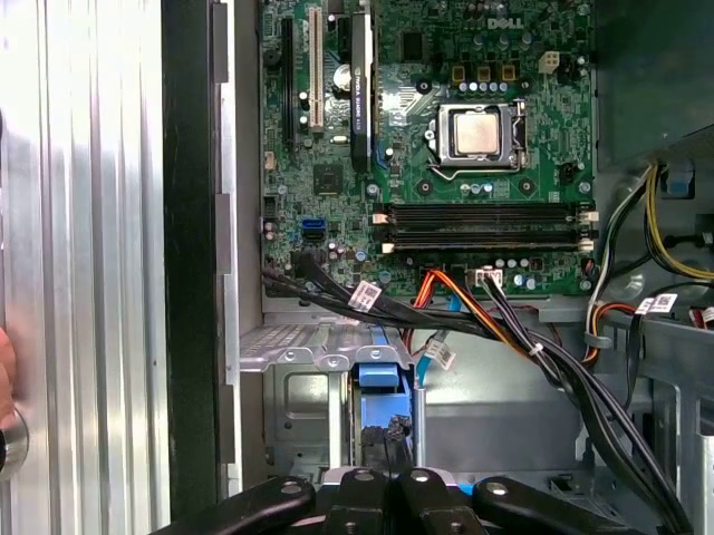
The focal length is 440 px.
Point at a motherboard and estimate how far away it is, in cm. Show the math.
Pixel: (427, 123)
Endpoints: (262, 149), (591, 146)
Span in the image = √((591 − 262)² + (149 − 146)²) = 329 px
True span ≈ 24.4 cm
Depth = focal length × true span ÷ span in the image = 440 × 24.4 ÷ 329 = 32.6 cm
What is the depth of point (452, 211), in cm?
31.8
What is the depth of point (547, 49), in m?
0.323
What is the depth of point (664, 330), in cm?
24.5
